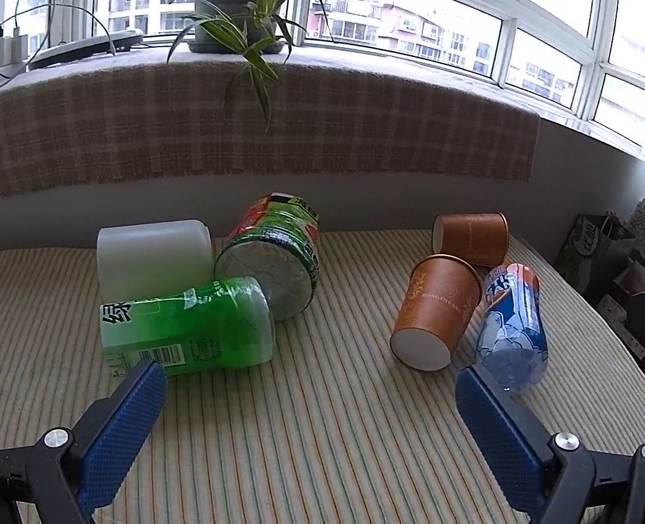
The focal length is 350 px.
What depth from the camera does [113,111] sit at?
30.3 cm

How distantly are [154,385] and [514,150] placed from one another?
57.9 centimetres

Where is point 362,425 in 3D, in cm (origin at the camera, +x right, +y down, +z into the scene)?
(2.9, 11.5, 23.2)

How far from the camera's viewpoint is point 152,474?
17.4cm

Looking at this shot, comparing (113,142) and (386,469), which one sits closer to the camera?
(386,469)

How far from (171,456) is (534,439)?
208 millimetres

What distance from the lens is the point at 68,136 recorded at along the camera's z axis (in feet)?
0.97

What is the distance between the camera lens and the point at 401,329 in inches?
10.23

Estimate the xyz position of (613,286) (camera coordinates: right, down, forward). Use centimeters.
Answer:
(61.3, 4.9, 56.1)

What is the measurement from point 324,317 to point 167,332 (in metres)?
0.15

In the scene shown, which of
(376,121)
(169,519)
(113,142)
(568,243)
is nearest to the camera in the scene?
(169,519)

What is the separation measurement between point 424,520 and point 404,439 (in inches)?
2.50

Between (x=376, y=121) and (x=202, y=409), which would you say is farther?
(x=376, y=121)

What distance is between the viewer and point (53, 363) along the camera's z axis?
216mm

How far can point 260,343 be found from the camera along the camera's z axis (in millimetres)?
226

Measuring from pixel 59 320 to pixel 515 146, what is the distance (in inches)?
25.23

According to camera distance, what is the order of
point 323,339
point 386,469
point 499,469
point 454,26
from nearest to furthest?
point 499,469 → point 386,469 → point 323,339 → point 454,26

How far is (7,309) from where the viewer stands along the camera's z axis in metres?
0.24

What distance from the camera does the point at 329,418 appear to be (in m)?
0.23

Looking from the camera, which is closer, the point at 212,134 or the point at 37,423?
the point at 37,423

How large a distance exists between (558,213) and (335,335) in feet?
2.07

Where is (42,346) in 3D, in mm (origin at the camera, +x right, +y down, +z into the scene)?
(-234, 71, 224)

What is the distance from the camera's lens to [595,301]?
0.62 meters
